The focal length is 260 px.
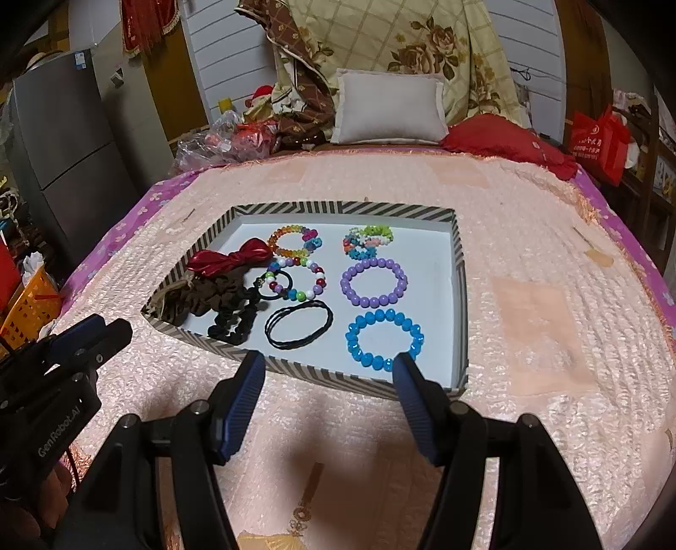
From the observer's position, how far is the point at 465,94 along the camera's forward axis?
65.3 centimetres

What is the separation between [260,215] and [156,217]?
37.2 centimetres

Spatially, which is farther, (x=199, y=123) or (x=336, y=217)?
(x=199, y=123)

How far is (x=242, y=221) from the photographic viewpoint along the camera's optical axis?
0.40m

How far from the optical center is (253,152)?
30.87 inches

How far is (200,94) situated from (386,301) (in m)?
1.39

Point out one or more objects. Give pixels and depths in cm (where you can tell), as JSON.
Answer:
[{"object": "purple bead bracelet", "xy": [374, 281]}, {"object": "red cushion", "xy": [502, 141], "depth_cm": 46.4}, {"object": "white pillow", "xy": [391, 108], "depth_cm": 71.3}, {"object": "red bow", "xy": [230, 256], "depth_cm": 29.5}, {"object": "pink quilted bedspread", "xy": [528, 262], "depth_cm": 24.6}, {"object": "striped shallow box", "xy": [338, 378], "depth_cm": 16.9}]

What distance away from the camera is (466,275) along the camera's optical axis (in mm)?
250

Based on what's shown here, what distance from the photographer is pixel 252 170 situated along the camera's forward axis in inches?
24.54

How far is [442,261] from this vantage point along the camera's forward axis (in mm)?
268

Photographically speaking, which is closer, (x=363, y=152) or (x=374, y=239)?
(x=374, y=239)

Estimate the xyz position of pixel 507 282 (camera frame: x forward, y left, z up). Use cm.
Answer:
(23.3, -19.8, 0.8)

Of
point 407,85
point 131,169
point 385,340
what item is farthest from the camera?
point 131,169

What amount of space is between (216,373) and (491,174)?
565mm

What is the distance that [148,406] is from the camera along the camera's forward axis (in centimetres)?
19.8

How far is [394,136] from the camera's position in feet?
2.40

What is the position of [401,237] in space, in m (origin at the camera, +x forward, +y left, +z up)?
(0.307, -0.093, 0.065)

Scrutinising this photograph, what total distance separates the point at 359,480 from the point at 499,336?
0.553 ft
